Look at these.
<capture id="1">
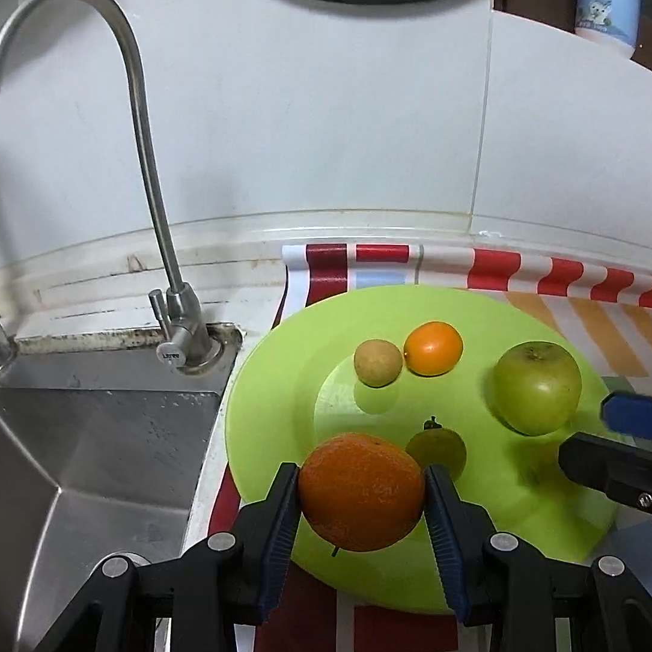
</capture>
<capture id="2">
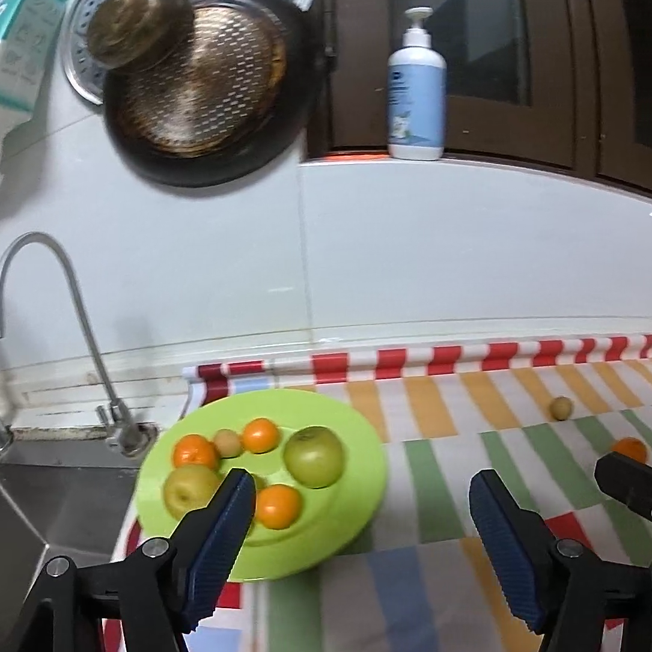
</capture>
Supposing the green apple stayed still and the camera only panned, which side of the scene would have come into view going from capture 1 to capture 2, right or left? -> right
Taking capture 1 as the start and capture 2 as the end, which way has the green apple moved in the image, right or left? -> left
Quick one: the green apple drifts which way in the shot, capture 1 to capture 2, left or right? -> left
